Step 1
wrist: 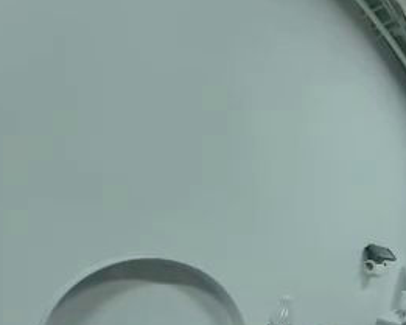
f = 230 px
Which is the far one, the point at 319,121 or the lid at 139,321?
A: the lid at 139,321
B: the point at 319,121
B: the point at 319,121
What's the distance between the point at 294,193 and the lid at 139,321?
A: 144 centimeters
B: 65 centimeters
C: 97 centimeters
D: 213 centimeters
B: 65 centimeters
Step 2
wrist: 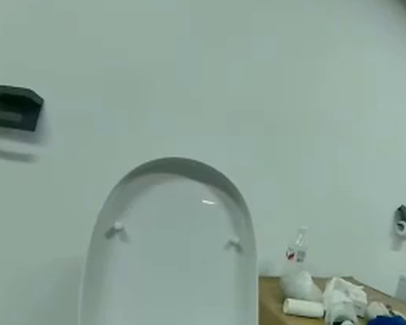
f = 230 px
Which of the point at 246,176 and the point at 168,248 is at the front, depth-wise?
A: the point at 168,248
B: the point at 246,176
A: the point at 168,248
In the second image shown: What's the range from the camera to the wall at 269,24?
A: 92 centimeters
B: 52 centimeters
A: 92 centimeters
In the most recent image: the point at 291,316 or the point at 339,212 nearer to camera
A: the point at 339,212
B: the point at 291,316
B: the point at 291,316
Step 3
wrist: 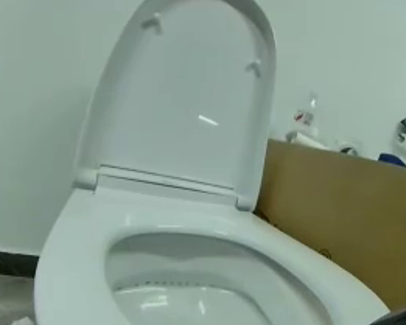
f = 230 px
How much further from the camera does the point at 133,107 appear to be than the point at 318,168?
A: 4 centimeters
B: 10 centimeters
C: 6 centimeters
B: 10 centimeters
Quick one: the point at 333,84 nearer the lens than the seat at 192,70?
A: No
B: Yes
A: No
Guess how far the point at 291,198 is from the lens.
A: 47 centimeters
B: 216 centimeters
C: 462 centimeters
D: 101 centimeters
A: 47 centimeters
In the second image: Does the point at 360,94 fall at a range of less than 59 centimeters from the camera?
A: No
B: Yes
A: No
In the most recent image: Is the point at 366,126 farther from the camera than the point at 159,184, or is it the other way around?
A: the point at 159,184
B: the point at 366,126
B: the point at 366,126
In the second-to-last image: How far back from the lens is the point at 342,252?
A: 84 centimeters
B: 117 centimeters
A: 84 centimeters
